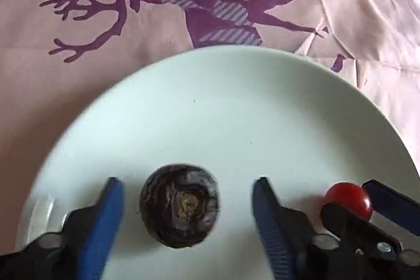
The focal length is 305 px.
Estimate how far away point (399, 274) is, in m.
0.059
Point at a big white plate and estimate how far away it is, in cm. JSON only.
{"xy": [236, 98], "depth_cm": 18.3}
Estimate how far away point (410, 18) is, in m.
0.300
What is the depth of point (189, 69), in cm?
16.7
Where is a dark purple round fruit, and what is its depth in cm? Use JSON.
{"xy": [179, 211], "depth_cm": 13.4}
